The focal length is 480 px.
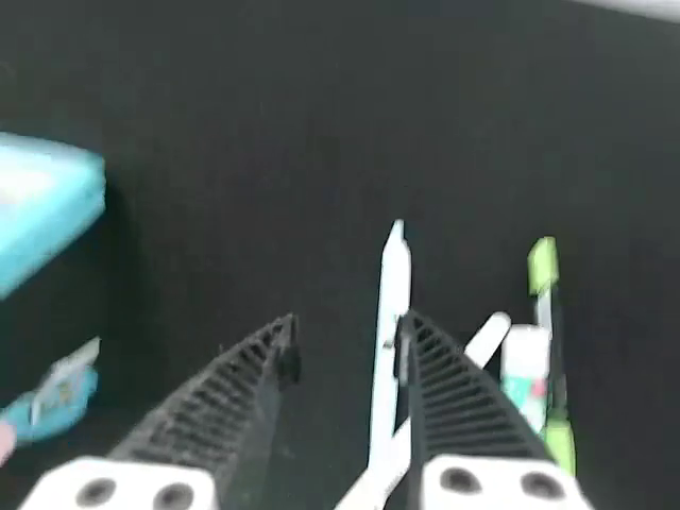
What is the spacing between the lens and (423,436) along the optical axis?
8.7cm

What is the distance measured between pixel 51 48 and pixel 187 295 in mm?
183

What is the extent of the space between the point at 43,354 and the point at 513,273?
0.251 m

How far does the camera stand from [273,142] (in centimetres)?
29.0

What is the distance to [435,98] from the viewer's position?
313 millimetres

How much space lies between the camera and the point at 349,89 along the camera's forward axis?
30.9 centimetres

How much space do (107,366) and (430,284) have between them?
0.567 feet

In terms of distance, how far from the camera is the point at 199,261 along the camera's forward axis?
0.260 meters

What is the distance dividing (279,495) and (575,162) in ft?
0.853

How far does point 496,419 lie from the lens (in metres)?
0.092

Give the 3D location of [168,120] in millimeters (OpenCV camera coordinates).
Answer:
(-98, -77, 287)

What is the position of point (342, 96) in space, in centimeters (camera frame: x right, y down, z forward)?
(0.6, -9.8, 30.6)

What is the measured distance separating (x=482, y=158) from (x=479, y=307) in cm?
9.5

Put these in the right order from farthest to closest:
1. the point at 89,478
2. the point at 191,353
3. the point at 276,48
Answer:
1. the point at 276,48
2. the point at 191,353
3. the point at 89,478

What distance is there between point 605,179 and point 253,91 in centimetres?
22.8

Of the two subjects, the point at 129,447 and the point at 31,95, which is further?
the point at 31,95

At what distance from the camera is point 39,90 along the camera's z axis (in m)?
0.286

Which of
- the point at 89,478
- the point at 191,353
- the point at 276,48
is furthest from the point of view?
the point at 276,48

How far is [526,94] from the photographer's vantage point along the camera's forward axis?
321 mm

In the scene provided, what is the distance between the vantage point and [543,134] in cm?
31.2

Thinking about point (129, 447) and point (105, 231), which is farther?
point (105, 231)

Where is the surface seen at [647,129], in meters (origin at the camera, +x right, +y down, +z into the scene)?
(0.209, -0.081, 0.321)

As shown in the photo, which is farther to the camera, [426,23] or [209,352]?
[426,23]
